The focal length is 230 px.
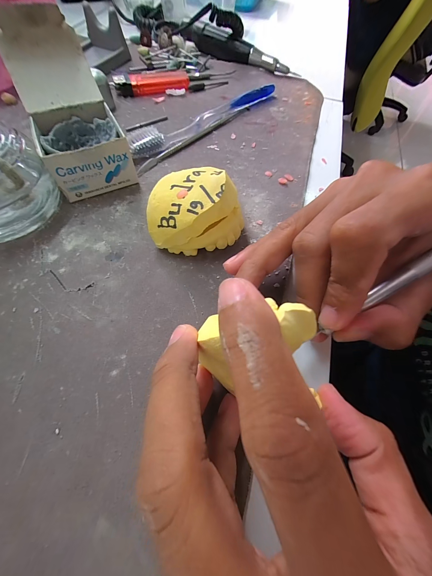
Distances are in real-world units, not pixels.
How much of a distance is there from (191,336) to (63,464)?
83mm

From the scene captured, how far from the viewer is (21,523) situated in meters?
0.093

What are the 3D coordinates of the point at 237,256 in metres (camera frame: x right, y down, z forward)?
(0.012, -0.018, 0.132)

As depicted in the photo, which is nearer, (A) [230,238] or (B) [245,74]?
(A) [230,238]

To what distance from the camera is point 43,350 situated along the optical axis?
0.125 m

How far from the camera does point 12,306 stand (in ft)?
0.442

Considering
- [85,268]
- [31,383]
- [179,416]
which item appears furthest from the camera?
[85,268]

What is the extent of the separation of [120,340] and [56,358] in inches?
1.29

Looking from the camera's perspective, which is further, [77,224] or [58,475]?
[77,224]

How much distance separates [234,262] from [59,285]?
106 millimetres

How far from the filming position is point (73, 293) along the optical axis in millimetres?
140

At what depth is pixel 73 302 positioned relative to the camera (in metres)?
0.138

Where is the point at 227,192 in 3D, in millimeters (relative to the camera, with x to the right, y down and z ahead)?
(7, -56, 139)

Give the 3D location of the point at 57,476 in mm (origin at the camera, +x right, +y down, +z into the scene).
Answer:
(-68, 81, 101)

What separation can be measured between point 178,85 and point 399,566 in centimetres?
37.2

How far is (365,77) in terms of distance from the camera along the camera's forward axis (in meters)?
0.954

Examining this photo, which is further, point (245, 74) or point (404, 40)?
point (404, 40)

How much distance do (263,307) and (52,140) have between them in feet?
0.669

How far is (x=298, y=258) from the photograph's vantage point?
4.42 inches

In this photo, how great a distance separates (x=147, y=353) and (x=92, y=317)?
39mm

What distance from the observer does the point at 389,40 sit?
0.830 meters

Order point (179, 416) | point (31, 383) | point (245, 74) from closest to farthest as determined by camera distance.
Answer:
point (179, 416) → point (31, 383) → point (245, 74)

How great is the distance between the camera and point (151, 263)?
154 millimetres
